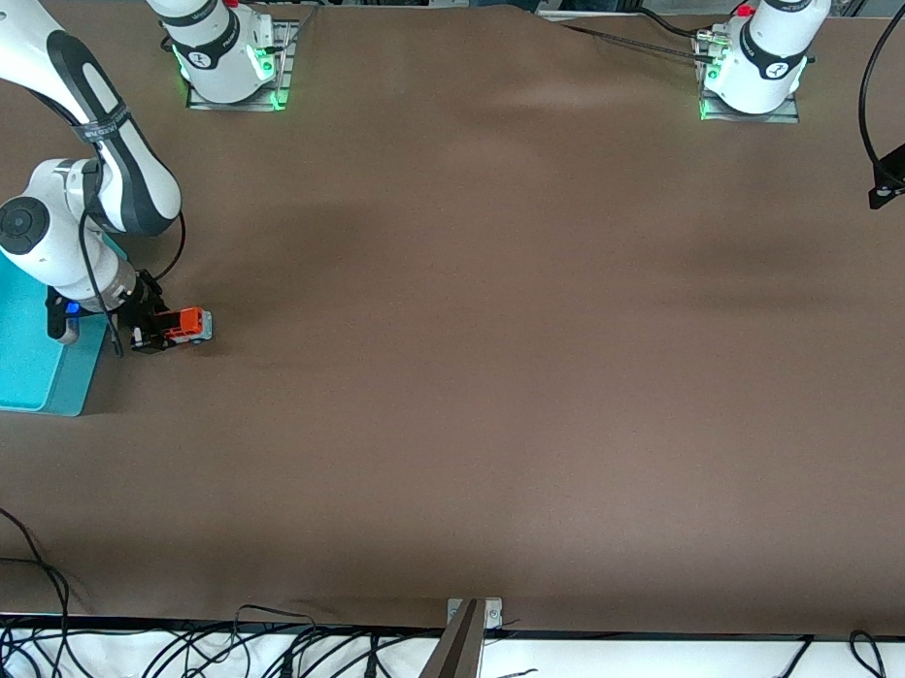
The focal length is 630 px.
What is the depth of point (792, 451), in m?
1.037
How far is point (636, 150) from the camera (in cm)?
121.9
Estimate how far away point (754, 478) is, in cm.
102.1
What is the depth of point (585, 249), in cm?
115.0
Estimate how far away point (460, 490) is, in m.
1.016
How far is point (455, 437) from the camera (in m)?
1.044
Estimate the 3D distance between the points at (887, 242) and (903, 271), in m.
0.059
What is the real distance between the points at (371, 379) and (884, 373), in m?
0.875
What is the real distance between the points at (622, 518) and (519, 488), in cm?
17.0
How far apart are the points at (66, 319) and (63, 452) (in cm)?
26.6
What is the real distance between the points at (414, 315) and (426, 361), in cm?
8.6
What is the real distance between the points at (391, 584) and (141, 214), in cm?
63.5
